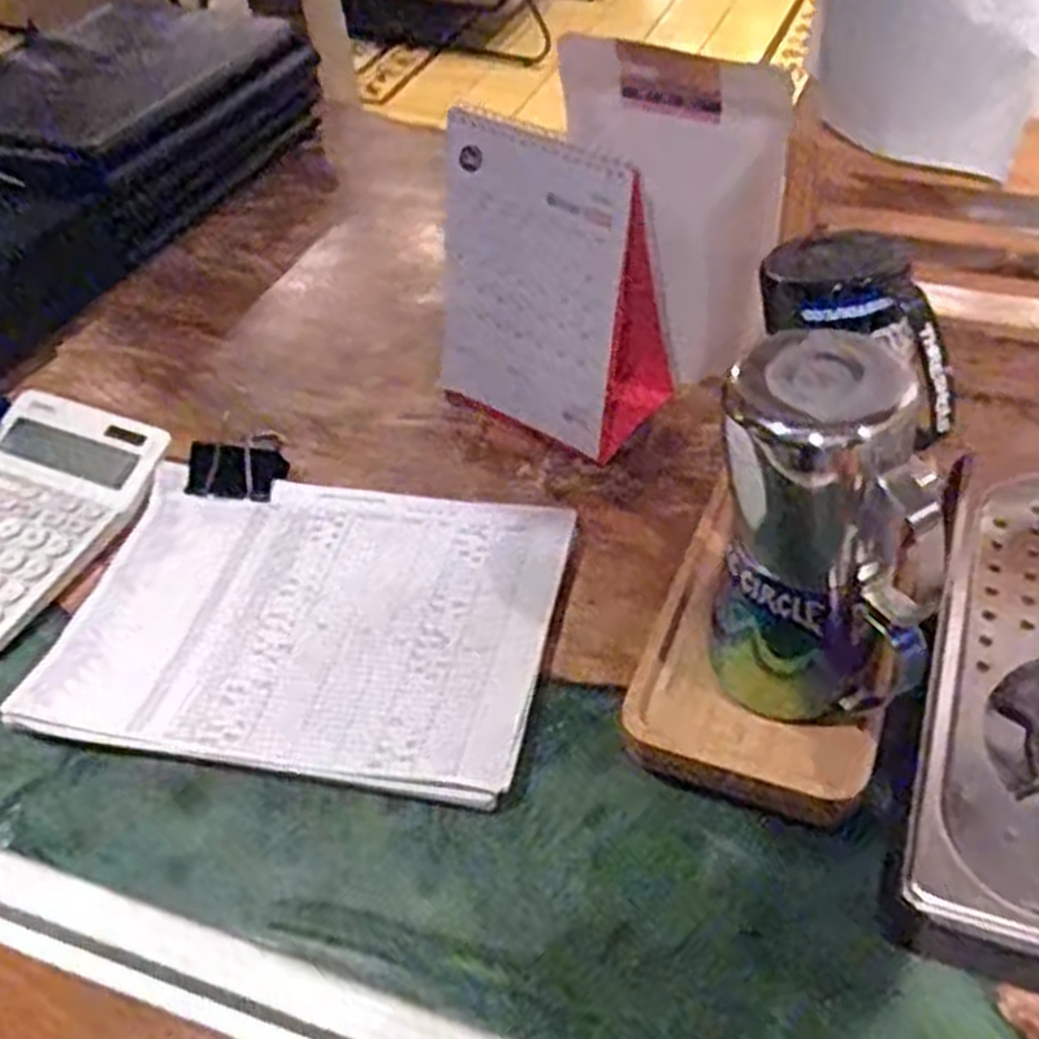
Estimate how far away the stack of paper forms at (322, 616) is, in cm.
66.5
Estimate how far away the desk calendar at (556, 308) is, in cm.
72.8
